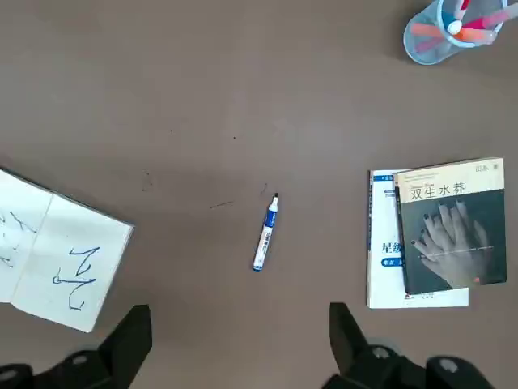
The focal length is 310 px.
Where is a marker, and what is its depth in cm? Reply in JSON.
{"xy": [263, 245], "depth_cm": 52.3}
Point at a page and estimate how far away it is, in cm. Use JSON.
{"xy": [79, 243], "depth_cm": 52.9}
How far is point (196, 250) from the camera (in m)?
0.536
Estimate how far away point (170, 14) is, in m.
0.491
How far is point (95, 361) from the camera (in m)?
0.096
